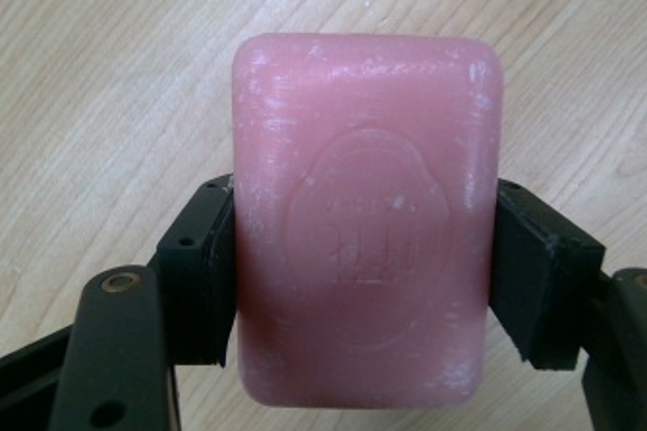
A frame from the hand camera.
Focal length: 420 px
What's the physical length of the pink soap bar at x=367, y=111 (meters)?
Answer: 0.071 meters
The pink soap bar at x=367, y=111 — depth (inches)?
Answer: 2.9 inches
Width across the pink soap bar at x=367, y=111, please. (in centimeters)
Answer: 4.8 centimeters
